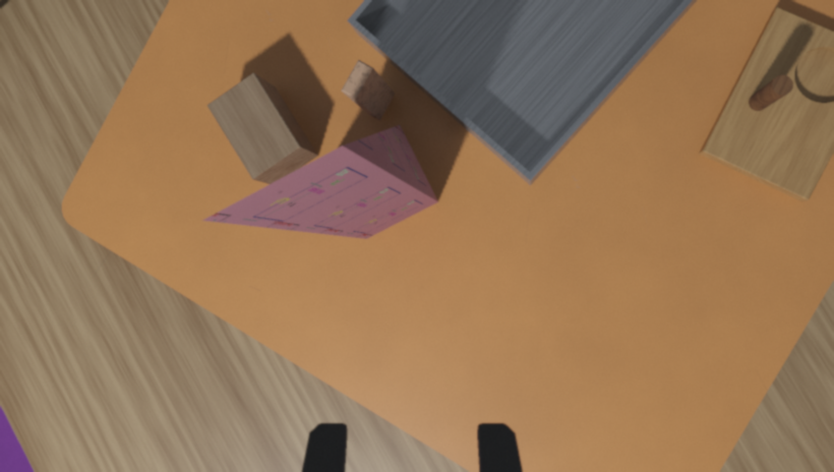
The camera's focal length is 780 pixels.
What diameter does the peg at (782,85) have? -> 0.9 centimetres
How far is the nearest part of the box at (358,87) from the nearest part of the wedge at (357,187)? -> 0.7 centimetres
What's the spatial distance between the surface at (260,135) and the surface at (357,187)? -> 14.2 centimetres
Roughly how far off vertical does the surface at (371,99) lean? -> 0 deg
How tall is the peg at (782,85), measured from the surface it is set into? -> 3.8 centimetres
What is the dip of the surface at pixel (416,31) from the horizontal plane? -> 0 deg
